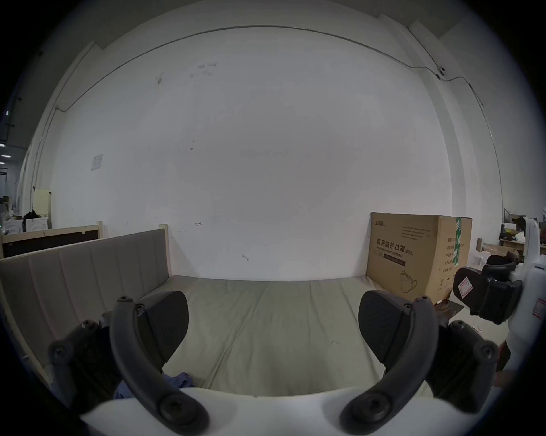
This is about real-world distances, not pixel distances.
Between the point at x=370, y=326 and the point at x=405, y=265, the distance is 96 cm.
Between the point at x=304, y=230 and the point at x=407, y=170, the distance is 110 cm.
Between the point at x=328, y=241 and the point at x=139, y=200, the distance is 150 cm.
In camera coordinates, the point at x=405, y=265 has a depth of 69 cm.
